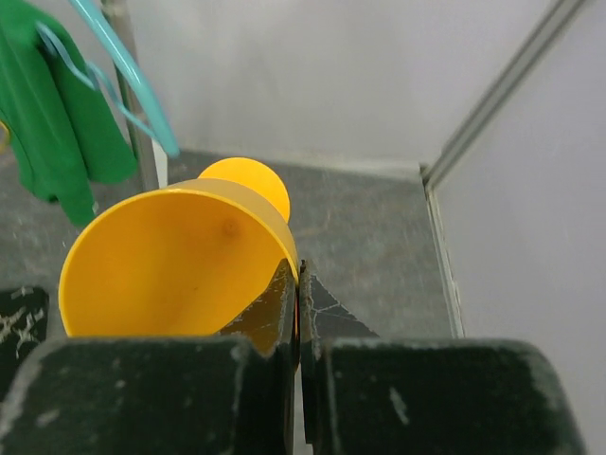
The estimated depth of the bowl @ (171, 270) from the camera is 17.3 cm.
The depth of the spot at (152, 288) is 16.2 cm.
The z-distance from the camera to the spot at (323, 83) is 60.4 cm.
